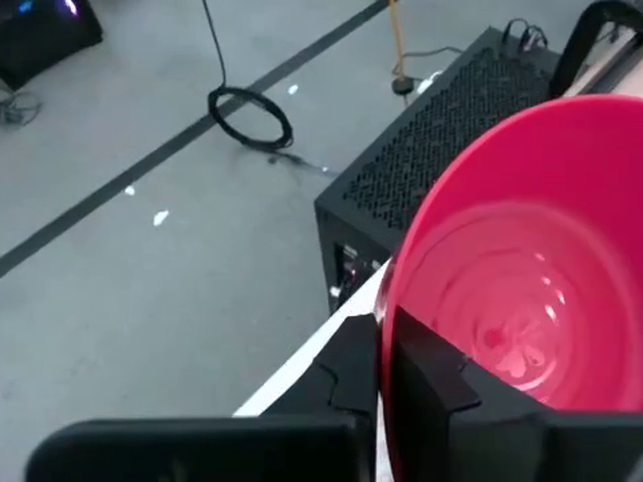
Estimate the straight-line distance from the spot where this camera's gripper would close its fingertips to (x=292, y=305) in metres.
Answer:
1.149

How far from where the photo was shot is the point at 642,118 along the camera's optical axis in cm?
11.8

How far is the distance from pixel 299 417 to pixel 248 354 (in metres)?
1.199

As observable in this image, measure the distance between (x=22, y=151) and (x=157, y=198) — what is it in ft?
1.988

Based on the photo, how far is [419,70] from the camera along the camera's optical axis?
1706mm

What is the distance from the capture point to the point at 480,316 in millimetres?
136

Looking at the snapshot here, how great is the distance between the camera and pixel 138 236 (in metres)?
1.395

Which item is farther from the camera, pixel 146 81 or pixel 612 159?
pixel 146 81

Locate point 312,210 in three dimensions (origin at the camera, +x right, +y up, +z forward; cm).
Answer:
(-2.7, 9.6, 139.9)

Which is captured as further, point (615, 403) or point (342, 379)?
point (615, 403)

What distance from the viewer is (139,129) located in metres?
1.636

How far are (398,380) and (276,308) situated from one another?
117.8cm

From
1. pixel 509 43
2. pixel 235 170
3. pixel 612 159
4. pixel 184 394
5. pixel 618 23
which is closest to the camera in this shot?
pixel 612 159

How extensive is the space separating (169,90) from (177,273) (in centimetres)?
82.9

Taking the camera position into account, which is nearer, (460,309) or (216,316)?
(460,309)

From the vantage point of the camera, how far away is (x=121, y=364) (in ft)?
3.905

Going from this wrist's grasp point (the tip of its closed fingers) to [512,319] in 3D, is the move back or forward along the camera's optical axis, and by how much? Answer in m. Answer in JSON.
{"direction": "forward", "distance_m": 0.028}

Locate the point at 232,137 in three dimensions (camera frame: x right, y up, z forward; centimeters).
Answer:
(-31.3, 36.6, 154.1)

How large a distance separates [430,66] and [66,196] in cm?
143.2

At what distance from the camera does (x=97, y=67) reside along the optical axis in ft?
6.025

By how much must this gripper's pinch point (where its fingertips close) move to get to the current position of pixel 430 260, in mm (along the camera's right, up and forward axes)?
(21, 14, 24)

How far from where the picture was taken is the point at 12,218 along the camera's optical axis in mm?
1467

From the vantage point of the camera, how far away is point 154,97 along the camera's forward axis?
67.60 inches

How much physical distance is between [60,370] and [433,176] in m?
1.118

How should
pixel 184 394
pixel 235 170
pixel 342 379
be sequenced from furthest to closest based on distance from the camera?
pixel 235 170
pixel 184 394
pixel 342 379

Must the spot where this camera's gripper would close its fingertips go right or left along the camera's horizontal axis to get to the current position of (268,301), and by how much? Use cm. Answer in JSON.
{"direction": "left", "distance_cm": 16.4}

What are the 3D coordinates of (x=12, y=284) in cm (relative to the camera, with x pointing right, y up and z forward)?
(-94.7, -13.4, 134.0)
